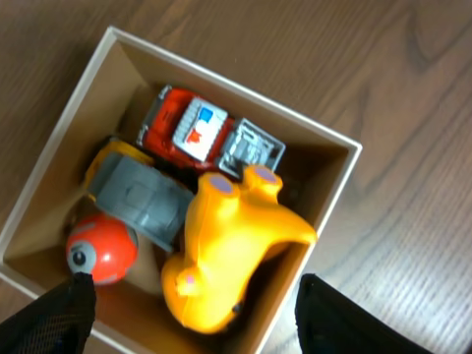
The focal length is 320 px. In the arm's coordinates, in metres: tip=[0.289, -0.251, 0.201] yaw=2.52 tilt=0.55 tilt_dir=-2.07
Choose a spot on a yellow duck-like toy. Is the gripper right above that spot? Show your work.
Yellow duck-like toy: at (232, 241)
Where the gripper would land: (200, 249)
Offset right in the picture ≈ 0.019 m
Offset up in the picture ≈ 0.005 m
Picture right, in the arm's axes = (cos(yaw), sin(yaw)) = (cos(2.52), sin(2.52)) = (-0.813, 0.582)
Picture up, in the arm's axes = (-sin(yaw), cos(yaw)) = (-0.582, -0.813)
Move = offset right × picture right + offset up × picture up = 0.019 × (-0.813, 0.582) + 0.005 × (-0.582, -0.813) = (-0.018, 0.007) m
Target = tip + move = (0.289, -0.251) + (-0.018, 0.007) = (0.271, -0.244) m
Distance to move = √((-0.018)² + 0.007²) = 0.019 m
Lined up (within 0.02 m)? 0.019 < 0.02, so yes
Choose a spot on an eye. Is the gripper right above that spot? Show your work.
Eye: at (79, 258)
Where the gripper would land: (200, 249)
Offset right in the picture ≈ -0.090 m
Offset up in the picture ≈ -0.013 m
Picture right, in the arm's axes = (cos(yaw), sin(yaw)) = (cos(2.52), sin(2.52)) = (-0.813, 0.582)
Picture up, in the arm's axes = (-sin(yaw), cos(yaw)) = (-0.582, -0.813)
Move = offset right × picture right + offset up × picture up = -0.090 × (-0.813, 0.582) + (-0.013) × (-0.582, -0.813) = (0.081, -0.042) m
Target = tip + move = (0.289, -0.251) + (0.081, -0.042) = (0.370, -0.293) m
Distance to move = √(0.081² + (-0.042)²) = 0.091 m
Lined up (within 0.02 m)? 0.091 ≥ 0.02, so no
